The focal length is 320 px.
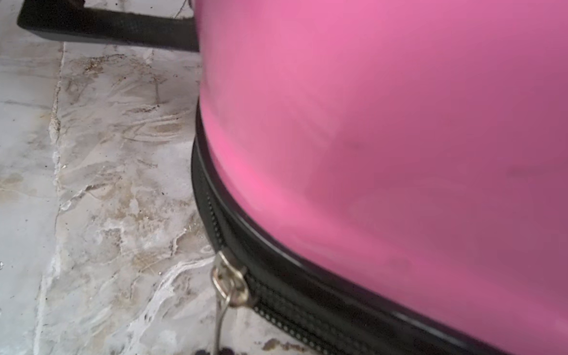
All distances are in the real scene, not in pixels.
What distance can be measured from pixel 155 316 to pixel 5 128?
0.220m

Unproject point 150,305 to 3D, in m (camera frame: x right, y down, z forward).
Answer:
(-0.083, 0.074, 0.188)

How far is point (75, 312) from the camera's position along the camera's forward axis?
0.180 meters

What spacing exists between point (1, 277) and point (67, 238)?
4.9cm

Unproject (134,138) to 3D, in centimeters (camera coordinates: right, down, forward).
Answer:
(-12.6, -3.1, 25.3)

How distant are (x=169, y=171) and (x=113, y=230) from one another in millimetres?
58

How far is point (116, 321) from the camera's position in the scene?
0.181 m

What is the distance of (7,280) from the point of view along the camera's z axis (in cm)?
18.4

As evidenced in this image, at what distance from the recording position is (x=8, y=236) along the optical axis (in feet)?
0.653

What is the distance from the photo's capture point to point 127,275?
0.196 metres

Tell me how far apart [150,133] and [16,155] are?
118 mm

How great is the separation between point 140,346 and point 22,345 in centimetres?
7.5

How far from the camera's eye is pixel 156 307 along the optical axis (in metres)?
0.188

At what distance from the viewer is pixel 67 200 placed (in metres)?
0.218

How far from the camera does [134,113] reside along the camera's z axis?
0.875ft

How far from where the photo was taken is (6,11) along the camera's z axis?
337 mm

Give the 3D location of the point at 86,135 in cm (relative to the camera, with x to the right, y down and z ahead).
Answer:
(-16.9, -3.4, 25.0)
